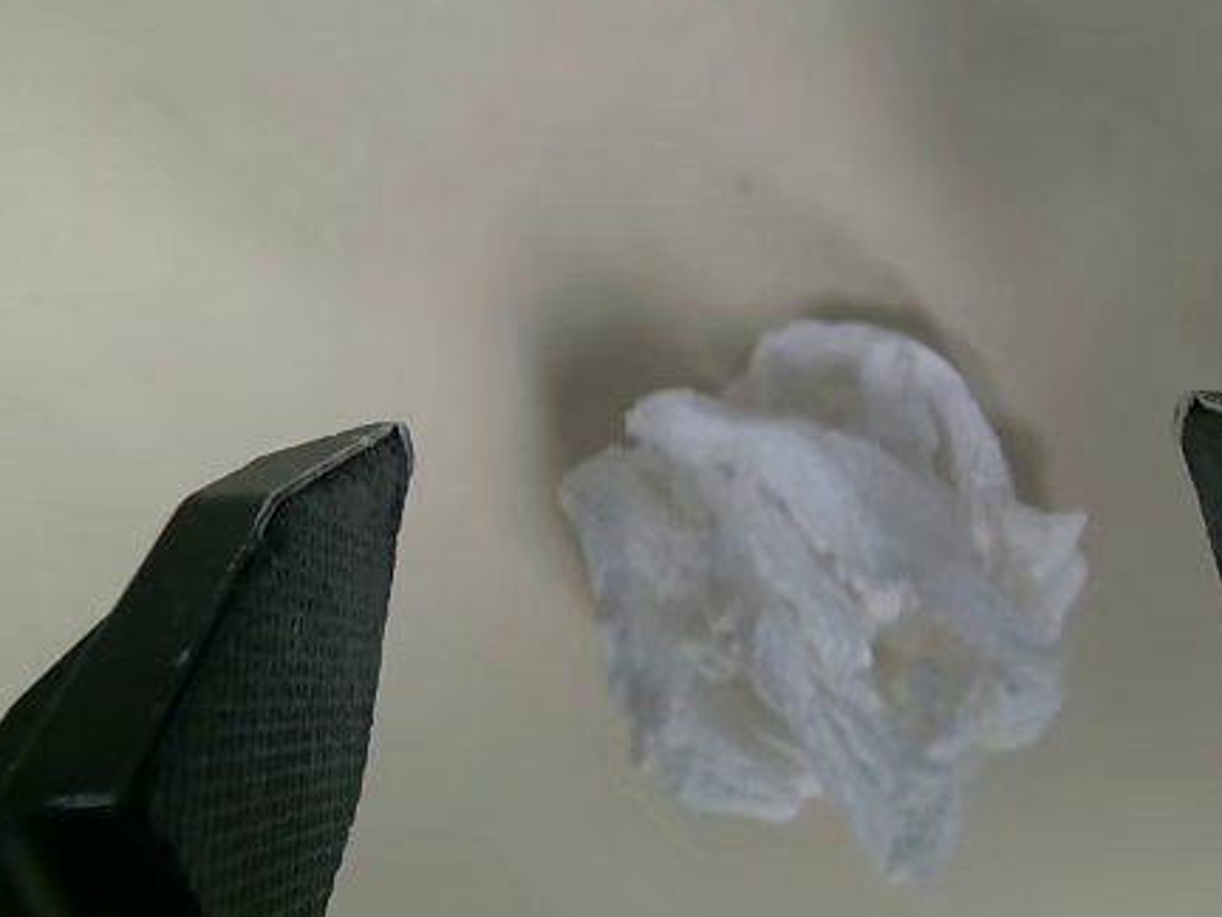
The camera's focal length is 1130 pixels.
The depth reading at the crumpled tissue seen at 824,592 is 11.9 cm.
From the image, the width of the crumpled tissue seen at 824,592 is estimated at 5.5 cm.
